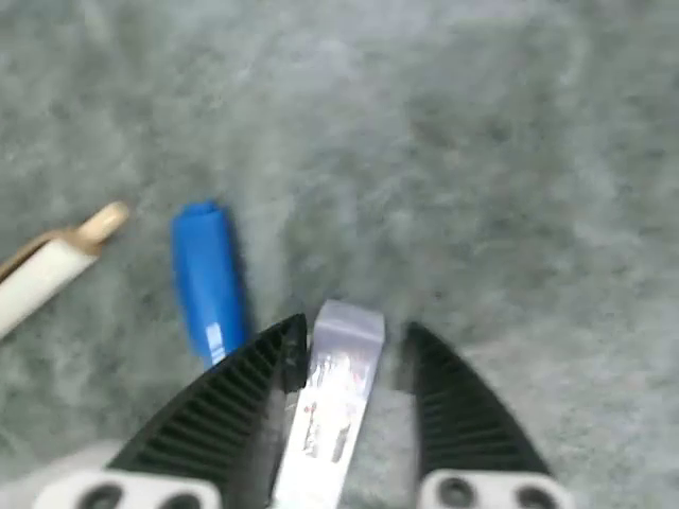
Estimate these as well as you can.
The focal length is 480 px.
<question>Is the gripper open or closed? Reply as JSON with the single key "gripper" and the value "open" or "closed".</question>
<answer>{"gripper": "open"}</answer>
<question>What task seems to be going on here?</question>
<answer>The robot seems to be about to pick up a whitish, stick-shaped object from a grey surface.</answer>
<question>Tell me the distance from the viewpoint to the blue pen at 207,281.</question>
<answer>The camera is 11.6 cm from the blue pen at 207,281.</answer>
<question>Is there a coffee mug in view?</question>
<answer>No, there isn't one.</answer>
